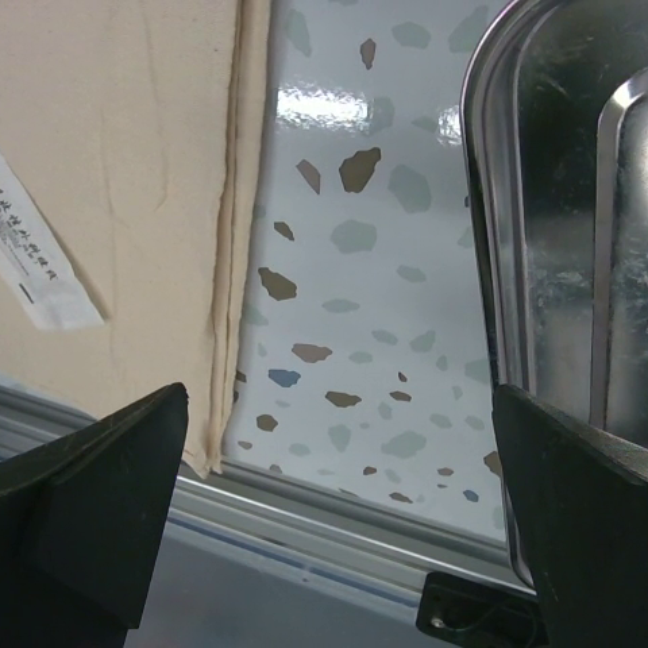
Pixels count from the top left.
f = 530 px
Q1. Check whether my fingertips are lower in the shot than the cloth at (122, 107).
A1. yes

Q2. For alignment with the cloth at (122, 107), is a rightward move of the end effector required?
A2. no

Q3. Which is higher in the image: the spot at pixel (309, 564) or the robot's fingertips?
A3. the robot's fingertips

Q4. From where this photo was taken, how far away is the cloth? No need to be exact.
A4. approximately 8 inches

